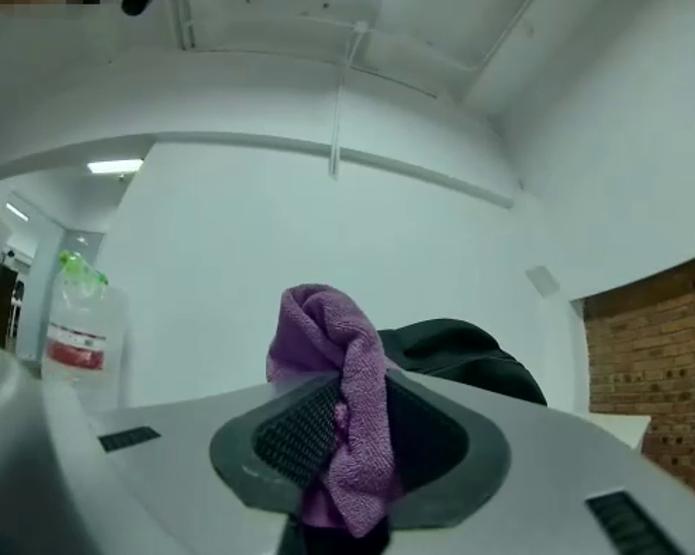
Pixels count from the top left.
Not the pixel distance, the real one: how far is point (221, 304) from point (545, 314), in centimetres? 169.4 cm
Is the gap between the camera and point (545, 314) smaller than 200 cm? yep
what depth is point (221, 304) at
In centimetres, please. 70.5 cm
